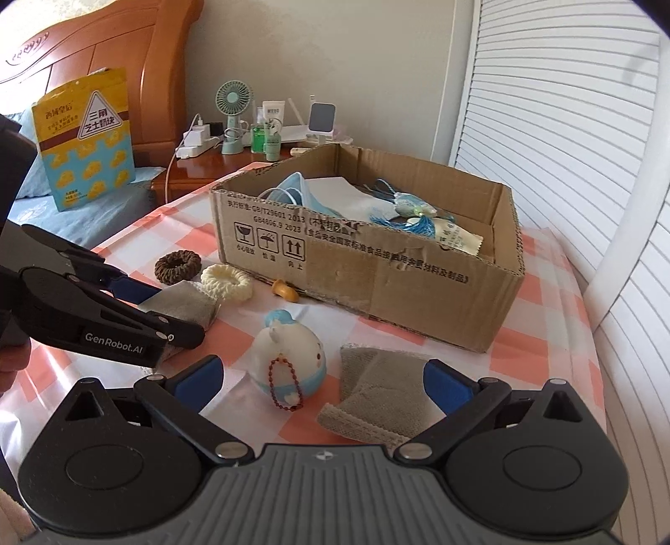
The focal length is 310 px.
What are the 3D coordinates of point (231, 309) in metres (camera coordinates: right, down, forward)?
(-0.076, 0.018, 0.248)

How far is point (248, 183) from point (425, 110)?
0.840 m

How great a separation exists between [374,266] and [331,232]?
38 millimetres

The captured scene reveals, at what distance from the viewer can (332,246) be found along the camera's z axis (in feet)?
0.726

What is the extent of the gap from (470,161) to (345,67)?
18.86 inches

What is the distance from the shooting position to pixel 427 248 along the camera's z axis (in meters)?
0.187

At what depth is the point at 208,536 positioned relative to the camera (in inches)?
1.32

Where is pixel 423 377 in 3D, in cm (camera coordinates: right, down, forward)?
(4.4, 4.0, 12.9)

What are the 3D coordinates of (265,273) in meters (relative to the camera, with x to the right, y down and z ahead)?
(-0.051, -0.012, 0.270)

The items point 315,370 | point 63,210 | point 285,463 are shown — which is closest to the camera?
point 285,463

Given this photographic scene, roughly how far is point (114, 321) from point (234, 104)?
2.581 ft

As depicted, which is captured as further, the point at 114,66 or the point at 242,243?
the point at 114,66

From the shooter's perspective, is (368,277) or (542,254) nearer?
(368,277)

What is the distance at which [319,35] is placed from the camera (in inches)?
28.61

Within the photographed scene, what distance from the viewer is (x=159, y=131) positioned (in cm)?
72.5

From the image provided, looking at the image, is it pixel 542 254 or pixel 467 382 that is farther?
pixel 542 254

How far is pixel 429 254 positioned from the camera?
0.620 ft

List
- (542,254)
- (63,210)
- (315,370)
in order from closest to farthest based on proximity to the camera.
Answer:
(315,370) < (542,254) < (63,210)

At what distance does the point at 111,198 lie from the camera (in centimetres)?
60.2

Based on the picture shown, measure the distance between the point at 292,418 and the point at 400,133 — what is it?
0.982 m

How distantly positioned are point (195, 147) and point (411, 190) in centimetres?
63.0

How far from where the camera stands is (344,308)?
0.828 ft

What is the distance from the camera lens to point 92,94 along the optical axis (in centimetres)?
46.3
